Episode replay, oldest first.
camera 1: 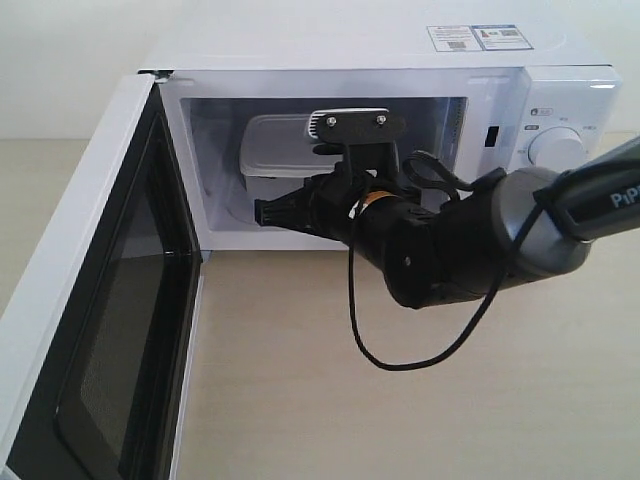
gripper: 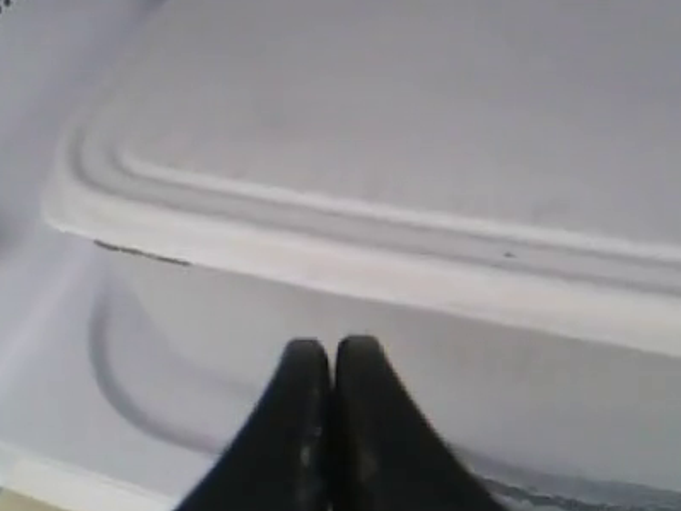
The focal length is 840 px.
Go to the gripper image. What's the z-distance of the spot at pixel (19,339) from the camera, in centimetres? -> About 25.0 cm.
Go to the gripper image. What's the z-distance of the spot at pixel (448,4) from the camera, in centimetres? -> About 21.3 cm.
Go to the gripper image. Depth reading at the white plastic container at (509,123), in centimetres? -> About 17.4 cm.
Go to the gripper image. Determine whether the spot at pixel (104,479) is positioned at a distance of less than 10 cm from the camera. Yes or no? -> No.
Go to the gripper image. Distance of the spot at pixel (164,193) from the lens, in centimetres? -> About 17.6 cm.
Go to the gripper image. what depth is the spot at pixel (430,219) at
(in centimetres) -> About 15.8 cm.
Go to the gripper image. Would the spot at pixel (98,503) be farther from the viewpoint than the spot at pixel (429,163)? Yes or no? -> Yes.
